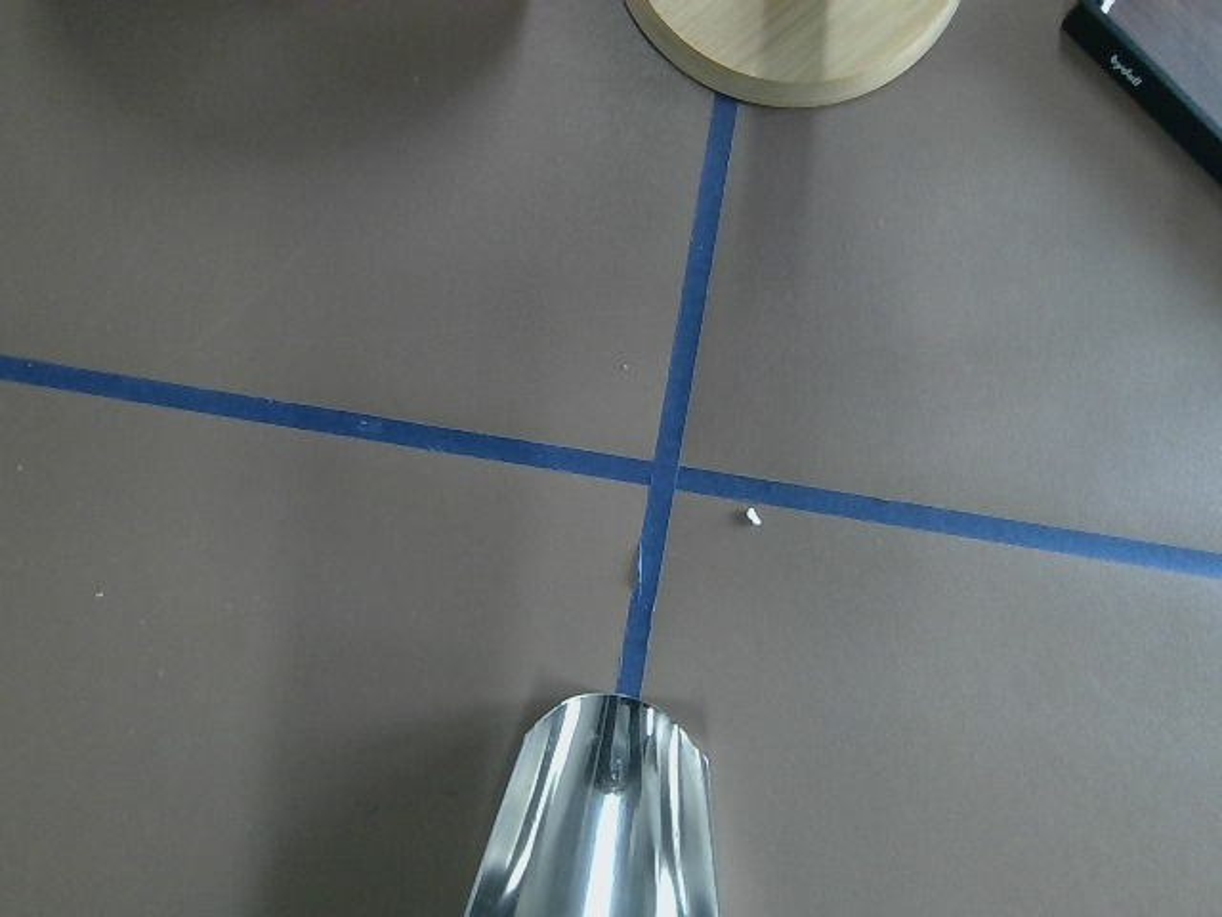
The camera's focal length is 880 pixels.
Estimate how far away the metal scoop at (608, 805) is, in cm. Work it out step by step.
Actual size ≈ 8.0 cm
Endpoints: (501, 805), (709, 805)
Size in pixels = 709 - 501 = 208 px
Depth = focal length · actual size / size in pixels = 880 · 8.0 / 208 = 33.8 cm
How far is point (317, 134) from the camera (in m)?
0.361
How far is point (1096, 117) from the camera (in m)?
0.366
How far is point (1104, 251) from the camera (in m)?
0.363
